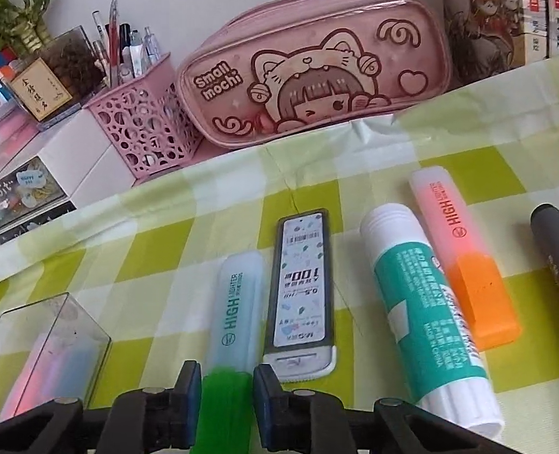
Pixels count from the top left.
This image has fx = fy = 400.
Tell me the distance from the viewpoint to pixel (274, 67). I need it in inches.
Pixel (274, 67) sits about 11.8 inches away.
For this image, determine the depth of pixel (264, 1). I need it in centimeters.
The camera is 34.6 centimeters from pixel (264, 1).
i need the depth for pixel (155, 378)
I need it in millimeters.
The depth is 189 millimeters.
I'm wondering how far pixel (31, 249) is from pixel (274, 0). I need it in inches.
Straight line: 12.4 inches.
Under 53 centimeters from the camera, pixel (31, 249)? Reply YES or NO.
YES
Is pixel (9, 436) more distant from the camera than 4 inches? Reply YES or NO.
NO
